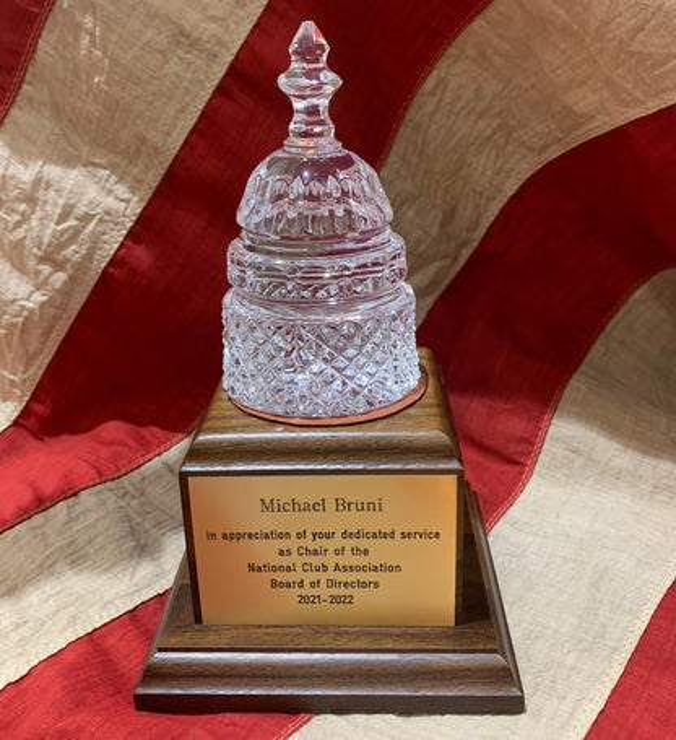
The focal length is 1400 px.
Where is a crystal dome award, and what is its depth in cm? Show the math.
Location: (325, 470)
Edges: (306, 21), (340, 709)
Span in pixels = √((340 - 306)² + (709 - 21)²) = 689 px
Actual span ≈ 26.4 cm
Depth = focal length · actual span / span in pixels = 1400 · 26.4 / 689 = 53.6 cm
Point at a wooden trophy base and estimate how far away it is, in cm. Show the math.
Location: (345, 648)
Edges: (137, 687), (494, 583)
Span in pixels = √((494 - 137)² + (687 - 583)²) = 372 px
Actual span ≈ 14.4 cm
Depth = focal length · actual span / span in pixels = 1400 · 14.4 / 372 = 54.2 cm
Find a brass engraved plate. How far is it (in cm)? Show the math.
Location: (325, 548)
Edges: (192, 545), (455, 552)
Span in pixels = √((455 - 192)² + (552 - 545)²) = 263 px
Actual span ≈ 10.1 cm
Depth = focal length · actual span / span in pixels = 1400 · 10.1 / 263 = 53.8 cm
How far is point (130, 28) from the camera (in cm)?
64.3
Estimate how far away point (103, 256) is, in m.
0.682
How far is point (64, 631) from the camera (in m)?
0.584
